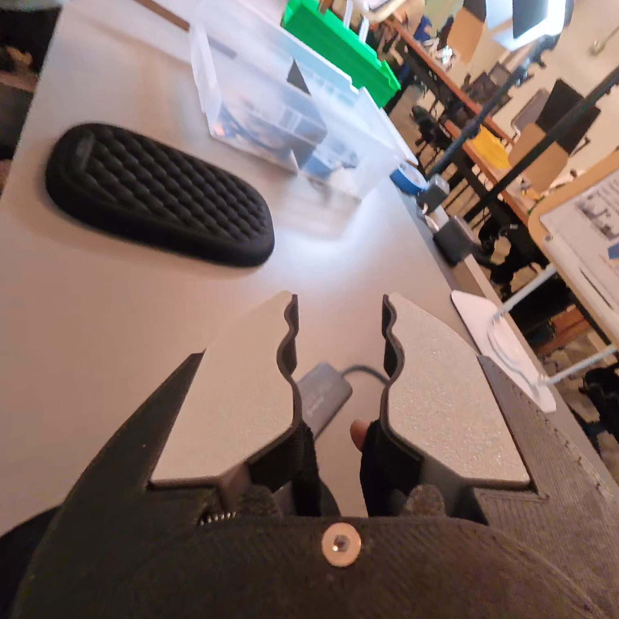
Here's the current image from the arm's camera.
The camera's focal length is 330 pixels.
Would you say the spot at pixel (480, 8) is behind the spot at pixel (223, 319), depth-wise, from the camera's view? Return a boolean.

true

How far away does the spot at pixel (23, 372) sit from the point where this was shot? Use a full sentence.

From the viewpoint of this photo, the spot at pixel (23, 372) is 19.3 centimeters away.

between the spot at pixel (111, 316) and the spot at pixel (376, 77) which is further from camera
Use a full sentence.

Comparing how far the spot at pixel (111, 316) and the spot at pixel (376, 77) are from the camera, the farther is the spot at pixel (376, 77).

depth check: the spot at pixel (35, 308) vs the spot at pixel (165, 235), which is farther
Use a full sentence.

Between the spot at pixel (35, 308) and the spot at pixel (165, 235), the more distant from the lens is the spot at pixel (165, 235).

